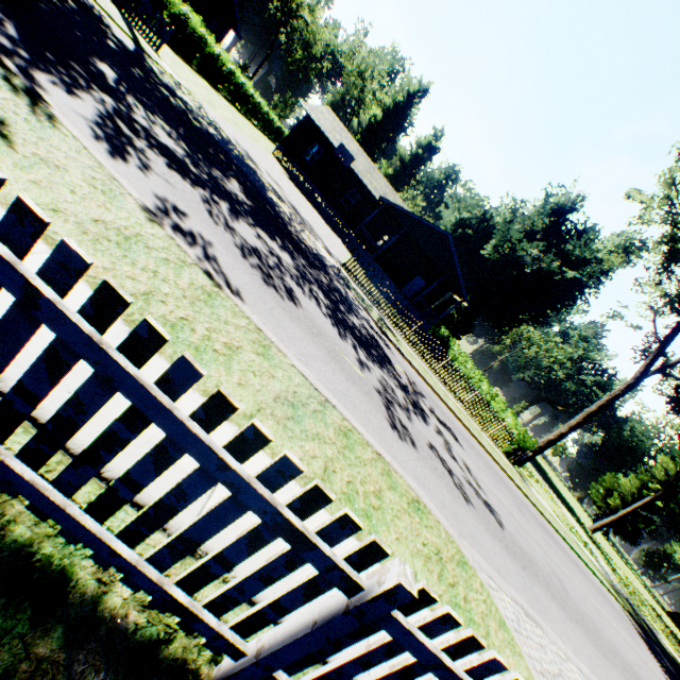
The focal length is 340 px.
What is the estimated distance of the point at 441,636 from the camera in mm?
3555

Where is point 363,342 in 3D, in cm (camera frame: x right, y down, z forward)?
(71, 8, 1012)

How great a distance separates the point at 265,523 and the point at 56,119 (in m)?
5.52

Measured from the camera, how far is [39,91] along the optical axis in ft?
15.1

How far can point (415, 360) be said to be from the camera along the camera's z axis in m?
15.8

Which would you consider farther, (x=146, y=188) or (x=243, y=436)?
(x=146, y=188)

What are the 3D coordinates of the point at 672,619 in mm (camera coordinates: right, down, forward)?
(50568, 42639, 51781)

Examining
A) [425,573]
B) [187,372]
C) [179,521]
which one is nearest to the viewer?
[187,372]

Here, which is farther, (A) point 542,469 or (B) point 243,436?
(A) point 542,469

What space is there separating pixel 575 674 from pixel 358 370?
6.70 m

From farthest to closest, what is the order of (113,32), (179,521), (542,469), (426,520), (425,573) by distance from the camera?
(542,469) → (113,32) → (426,520) → (425,573) → (179,521)

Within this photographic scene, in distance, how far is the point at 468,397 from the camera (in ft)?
60.7

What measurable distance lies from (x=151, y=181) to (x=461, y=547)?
787 cm

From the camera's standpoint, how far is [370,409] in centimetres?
677

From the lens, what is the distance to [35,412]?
1934mm

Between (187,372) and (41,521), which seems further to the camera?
(41,521)

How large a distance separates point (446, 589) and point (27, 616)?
4.36 m

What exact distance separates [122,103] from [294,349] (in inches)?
249

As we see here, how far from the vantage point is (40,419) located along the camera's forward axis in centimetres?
193

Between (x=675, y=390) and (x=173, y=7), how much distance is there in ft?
126

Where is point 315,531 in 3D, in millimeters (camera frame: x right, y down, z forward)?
(-115, 880, 1561)

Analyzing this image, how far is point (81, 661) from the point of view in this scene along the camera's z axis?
4.99 feet

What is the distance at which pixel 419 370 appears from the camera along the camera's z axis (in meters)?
14.6
